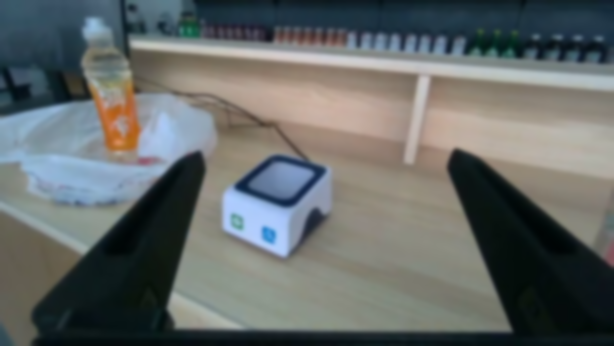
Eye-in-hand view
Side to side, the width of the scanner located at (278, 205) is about 11.0 centimetres.
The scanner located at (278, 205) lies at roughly 33.4 centimetres from the camera.
